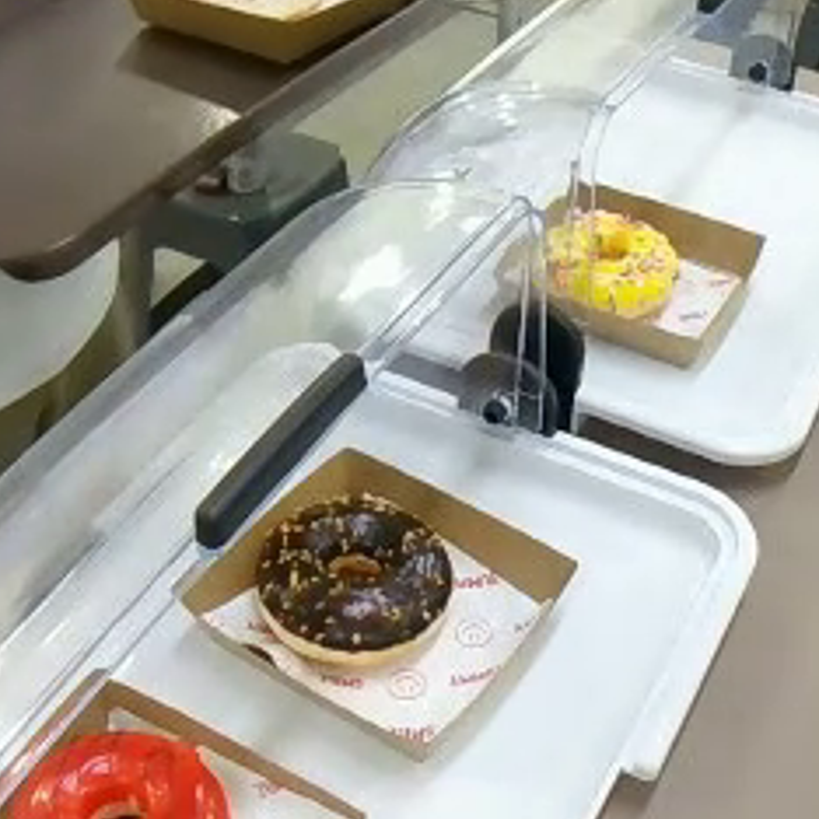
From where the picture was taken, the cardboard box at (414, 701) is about 21.9 inches away.
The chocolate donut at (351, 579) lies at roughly 22.9 inches from the camera.
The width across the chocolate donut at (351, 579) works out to 3.5 inches.
